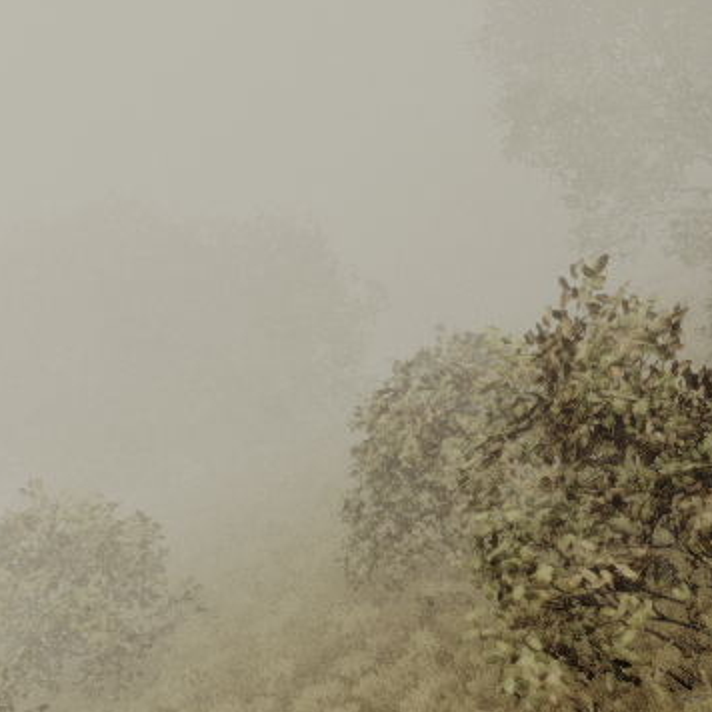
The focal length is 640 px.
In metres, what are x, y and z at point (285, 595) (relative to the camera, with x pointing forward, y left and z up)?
(11.62, 1.31, -4.50)

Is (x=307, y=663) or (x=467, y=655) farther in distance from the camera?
(x=307, y=663)

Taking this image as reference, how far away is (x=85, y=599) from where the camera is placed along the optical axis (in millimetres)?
10169

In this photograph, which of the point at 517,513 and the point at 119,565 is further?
the point at 119,565

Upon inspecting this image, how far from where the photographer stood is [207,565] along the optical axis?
16.3 metres

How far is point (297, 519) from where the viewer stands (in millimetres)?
17140

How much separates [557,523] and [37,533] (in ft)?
35.8

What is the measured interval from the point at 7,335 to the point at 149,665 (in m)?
28.1

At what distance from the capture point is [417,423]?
9.12 meters

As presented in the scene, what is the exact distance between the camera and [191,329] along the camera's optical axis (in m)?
35.0

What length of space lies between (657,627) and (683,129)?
2268 centimetres

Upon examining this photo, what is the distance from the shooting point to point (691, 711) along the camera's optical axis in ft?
16.1

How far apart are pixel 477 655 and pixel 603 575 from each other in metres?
2.51

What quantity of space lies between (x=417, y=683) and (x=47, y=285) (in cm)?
3216

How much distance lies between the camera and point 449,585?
28.3 ft

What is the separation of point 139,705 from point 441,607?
4.73m

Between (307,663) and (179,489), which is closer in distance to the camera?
(307,663)

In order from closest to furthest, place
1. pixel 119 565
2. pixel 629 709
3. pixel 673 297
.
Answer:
pixel 629 709, pixel 119 565, pixel 673 297

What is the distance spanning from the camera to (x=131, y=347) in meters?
31.4

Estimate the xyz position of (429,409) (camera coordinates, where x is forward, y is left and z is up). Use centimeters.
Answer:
(930, -108, -82)

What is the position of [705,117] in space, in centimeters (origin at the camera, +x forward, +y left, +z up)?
(2231, -1198, 804)

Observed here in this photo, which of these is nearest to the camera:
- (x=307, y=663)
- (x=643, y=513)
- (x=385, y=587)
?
(x=643, y=513)
